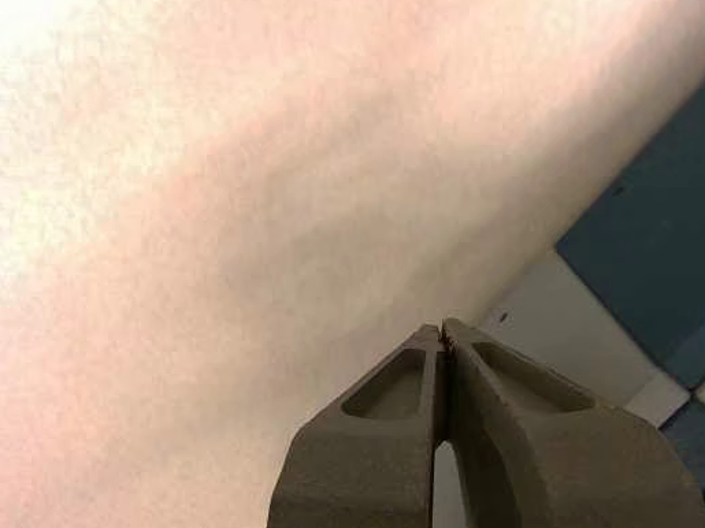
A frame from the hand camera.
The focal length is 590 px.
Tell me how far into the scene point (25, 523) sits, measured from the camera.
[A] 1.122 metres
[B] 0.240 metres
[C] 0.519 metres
B
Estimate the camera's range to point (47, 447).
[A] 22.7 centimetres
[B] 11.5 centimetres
A
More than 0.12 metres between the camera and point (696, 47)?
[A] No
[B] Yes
B
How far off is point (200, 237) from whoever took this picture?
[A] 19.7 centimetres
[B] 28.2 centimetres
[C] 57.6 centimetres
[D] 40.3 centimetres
A
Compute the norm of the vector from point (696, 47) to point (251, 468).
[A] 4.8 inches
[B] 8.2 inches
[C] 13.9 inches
B
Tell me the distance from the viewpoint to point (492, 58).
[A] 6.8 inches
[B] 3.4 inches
A
